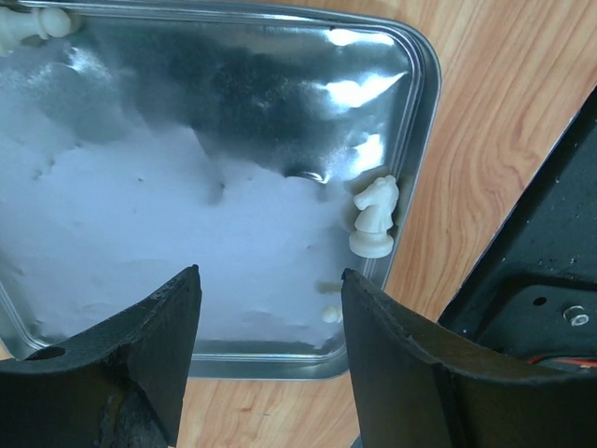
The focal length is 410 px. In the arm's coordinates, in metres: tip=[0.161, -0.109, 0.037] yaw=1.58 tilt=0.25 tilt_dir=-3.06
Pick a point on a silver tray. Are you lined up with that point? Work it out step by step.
Silver tray: at (419, 103)
Where the gripper would land: (272, 227)
Gap right in the image ≈ 0.050 m
Gap up in the image ≈ 0.056 m
Image right, in the arm's axes = (cos(yaw), sin(yaw)) = (cos(1.58), sin(1.58)) = (-0.009, 1.000)
Image up, in the arm's axes = (-sin(yaw), cos(yaw)) = (-1.000, -0.009)
Move = gap right × image right + gap up × image up = 0.050 × (-0.009, 1.000) + 0.056 × (-1.000, -0.009) = (-0.056, 0.049) m
New position = tip + move = (0.161, -0.109) + (-0.056, 0.049) = (0.105, -0.060) m
Length of the move = √((-0.056)² + 0.049²) = 0.074 m
Lined up (within 0.02 m)? 0.074 ≥ 0.02, so no
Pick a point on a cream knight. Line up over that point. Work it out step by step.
Cream knight: at (374, 217)
Where the gripper would land: (272, 227)
Gap right in the image ≈ 0.040 m
Gap up in the image ≈ 0.012 m
Image right, in the arm's axes = (cos(yaw), sin(yaw)) = (cos(1.58), sin(1.58)) = (-0.009, 1.000)
Image up, in the arm's axes = (-sin(yaw), cos(yaw)) = (-1.000, -0.009)
Move = gap right × image right + gap up × image up = 0.040 × (-0.009, 1.000) + 0.012 × (-1.000, -0.009) = (-0.012, 0.040) m
New position = tip + move = (0.161, -0.109) + (-0.012, 0.040) = (0.149, -0.069) m
Length of the move = √((-0.012)² + 0.040²) = 0.042 m
Lined up to begin with (within 0.02 m)? 0.042 ≥ 0.02, so no
